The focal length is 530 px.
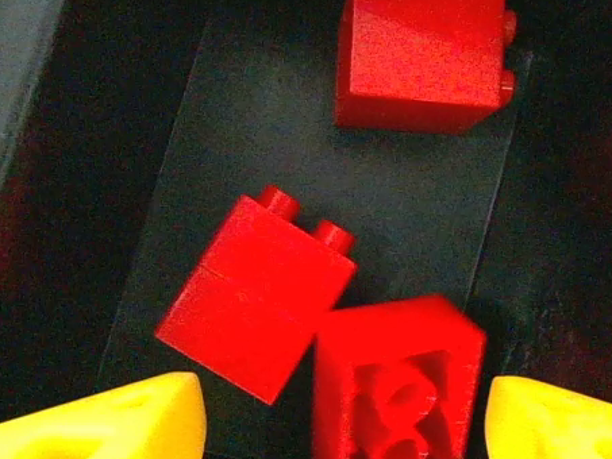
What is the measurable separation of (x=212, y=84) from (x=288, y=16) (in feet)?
0.099

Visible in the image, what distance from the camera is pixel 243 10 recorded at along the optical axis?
0.516ft

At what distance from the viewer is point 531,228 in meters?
0.134

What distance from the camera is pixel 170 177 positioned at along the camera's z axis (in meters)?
0.155

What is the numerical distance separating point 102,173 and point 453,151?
3.93 inches

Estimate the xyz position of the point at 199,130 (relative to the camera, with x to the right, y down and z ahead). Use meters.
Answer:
(-0.031, -0.029, 0.156)

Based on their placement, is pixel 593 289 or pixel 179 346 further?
pixel 179 346

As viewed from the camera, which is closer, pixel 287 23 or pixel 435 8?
pixel 435 8

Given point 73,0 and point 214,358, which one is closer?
point 73,0

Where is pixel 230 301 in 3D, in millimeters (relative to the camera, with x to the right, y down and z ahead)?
(-17, 16, 121)

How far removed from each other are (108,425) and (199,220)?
86 mm

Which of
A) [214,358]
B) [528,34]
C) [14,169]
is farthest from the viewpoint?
[528,34]

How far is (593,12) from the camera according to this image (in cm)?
13.1

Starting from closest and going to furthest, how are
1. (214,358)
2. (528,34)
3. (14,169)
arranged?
(14,169), (214,358), (528,34)

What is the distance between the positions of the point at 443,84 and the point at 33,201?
0.303 ft

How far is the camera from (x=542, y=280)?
0.397 feet

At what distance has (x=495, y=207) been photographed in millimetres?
159

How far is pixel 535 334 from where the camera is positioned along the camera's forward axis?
4.60 inches

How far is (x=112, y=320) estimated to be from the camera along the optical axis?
15.0 centimetres

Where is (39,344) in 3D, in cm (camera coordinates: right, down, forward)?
(-5.2, 2.3, 10.7)

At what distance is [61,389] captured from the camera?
0.125 meters

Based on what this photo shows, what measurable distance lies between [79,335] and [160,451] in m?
0.060

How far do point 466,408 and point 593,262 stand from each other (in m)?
0.043
